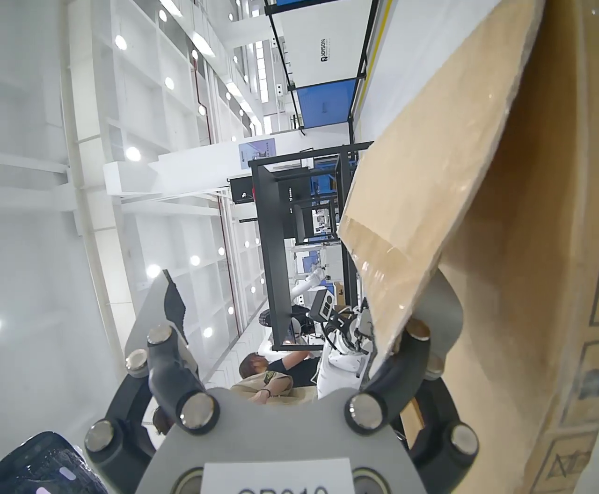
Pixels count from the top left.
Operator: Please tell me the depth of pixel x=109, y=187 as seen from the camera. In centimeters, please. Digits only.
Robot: 327.5
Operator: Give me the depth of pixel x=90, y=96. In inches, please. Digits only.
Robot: 118.8
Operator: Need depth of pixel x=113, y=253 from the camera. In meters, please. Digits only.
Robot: 3.466
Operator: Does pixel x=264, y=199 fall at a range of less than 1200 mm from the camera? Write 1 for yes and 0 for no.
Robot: 1
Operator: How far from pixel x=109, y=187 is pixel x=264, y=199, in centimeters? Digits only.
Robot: 361.4
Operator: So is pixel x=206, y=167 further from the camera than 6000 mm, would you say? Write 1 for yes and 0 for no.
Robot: 0
